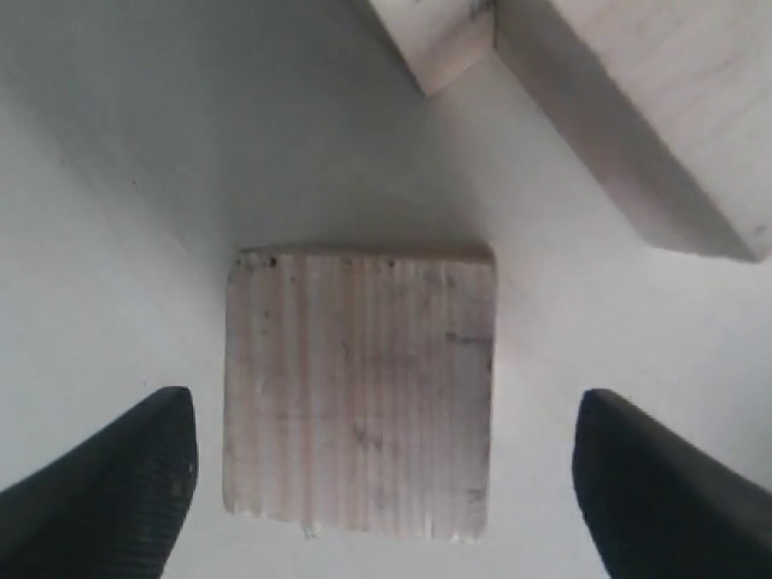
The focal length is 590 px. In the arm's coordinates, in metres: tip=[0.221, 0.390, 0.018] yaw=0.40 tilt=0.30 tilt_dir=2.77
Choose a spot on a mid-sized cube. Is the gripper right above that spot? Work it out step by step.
Mid-sized cube: pixel (360, 392)
Going straight down, the gripper lands at: (381, 423)
Offset right in the picture ~ -0.002 m
Offset up in the picture ~ 0.012 m
Picture right, in the arm's axes = (cos(yaw), sin(yaw)) = (cos(0.40), sin(0.40)) = (0.921, 0.389)
Picture up, in the arm's axes = (-sin(yaw), cos(yaw)) = (-0.389, 0.921)
Move = offset right * picture right + offset up * picture up = -0.002 * (0.921, 0.389) + 0.012 * (-0.389, 0.921) = (-0.007, 0.010) m
Goal = tip + move = (0.221, 0.390) + (-0.007, 0.010) = (0.214, 0.400) m
Length of the move = sqrt((-0.007)**2 + 0.010**2) = 0.012 m
Lined up (within 0.02 m)? 0.012 < 0.02, so yes
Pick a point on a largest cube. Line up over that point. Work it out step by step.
Largest cube: pixel (651, 107)
Going straight down, the gripper lands at: (381, 423)
Offset right in the picture ~ 0.041 m
Offset up in the picture ~ 0.060 m
Picture right, in the arm's axes = (cos(yaw), sin(yaw)) = (cos(0.40), sin(0.40)) = (0.921, 0.389)
Picture up, in the arm's axes = (-sin(yaw), cos(yaw)) = (-0.389, 0.921)
Move = offset right * picture right + offset up * picture up = 0.041 * (0.921, 0.389) + 0.060 * (-0.389, 0.921) = (0.014, 0.071) m
Goal = tip + move = (0.221, 0.390) + (0.014, 0.071) = (0.235, 0.461) m
Length of the move = sqrt(0.014**2 + 0.071**2) = 0.072 m
Lined up to begin with (within 0.02 m)? 0.072 >= 0.02, so no
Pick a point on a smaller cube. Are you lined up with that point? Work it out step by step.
Smaller cube: pixel (436, 36)
Going straight down, the gripper lands at: (381, 423)
Offset right in the picture ~ 0.008 m
Offset up in the picture ~ 0.075 m
Picture right, in the arm's axes = (cos(yaw), sin(yaw)) = (cos(0.40), sin(0.40)) = (0.921, 0.389)
Picture up, in the arm's axes = (-sin(yaw), cos(yaw)) = (-0.389, 0.921)
Move = offset right * picture right + offset up * picture up = 0.008 * (0.921, 0.389) + 0.075 * (-0.389, 0.921) = (-0.022, 0.072) m
Goal = tip + move = (0.221, 0.390) + (-0.022, 0.072) = (0.199, 0.462) m
Length of the move = sqrt((-0.022)**2 + 0.072**2) = 0.075 m
Lined up (within 0.02 m)? 0.075 >= 0.02, so no
